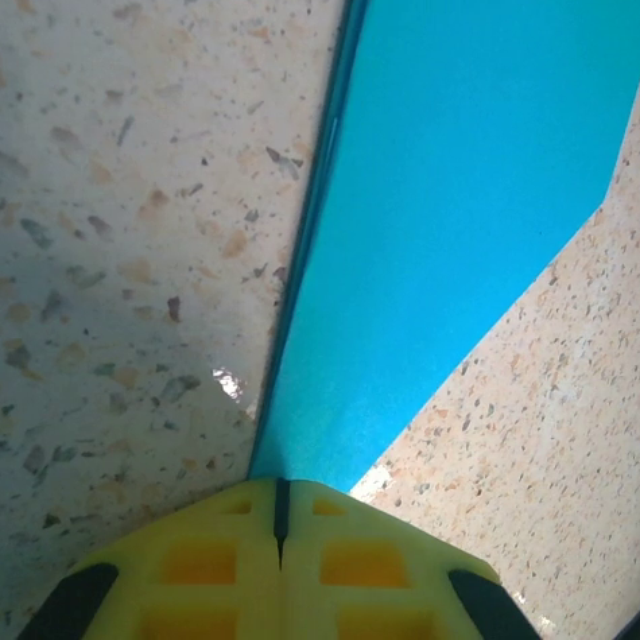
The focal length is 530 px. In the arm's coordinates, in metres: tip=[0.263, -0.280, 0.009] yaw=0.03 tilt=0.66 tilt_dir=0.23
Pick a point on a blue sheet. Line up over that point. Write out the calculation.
Blue sheet: at (473, 127)
Going straight down, the gripper lands at: (274, 502)
Error right in the picture ≈ 0.043 m
Error up in the picture ≈ 0.063 m
Picture right, in the arm's axes = (cos(yaw), sin(yaw)) = (cos(0.03), sin(0.03)) = (1.000, 0.030)
Picture up, in the arm's axes = (-sin(yaw), cos(yaw)) = (-0.030, 1.000)
Move = error right × picture right + error up × picture up = 0.043 × (1.000, 0.030) + 0.063 × (-0.030, 1.000) = (0.041, 0.064) m
New position = tip + move = (0.263, -0.280) + (0.041, 0.064) = (0.304, -0.216) m
Length of the move = √(0.041² + 0.064²) = 0.076 m
Lined up already (within 0.02 m)? 0.076 ≥ 0.02, so no
